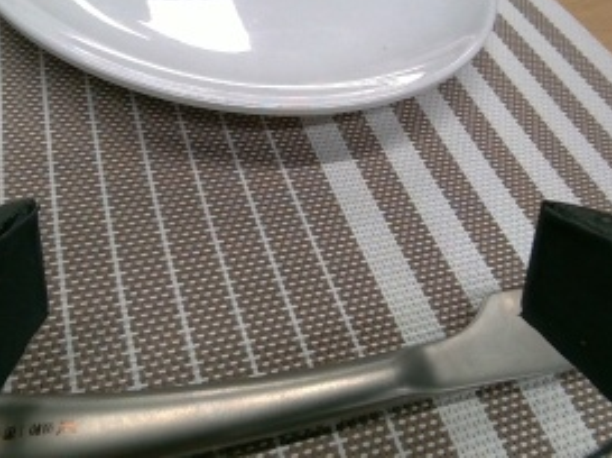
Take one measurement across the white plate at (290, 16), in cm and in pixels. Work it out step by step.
Real span ≈ 16.2 cm
Opposite edges: (5, 16), (494, 16)
Span in pixels = 494 - 5 = 489 px
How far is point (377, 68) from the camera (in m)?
0.15
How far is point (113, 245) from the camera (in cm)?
12.2
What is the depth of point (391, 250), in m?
0.13
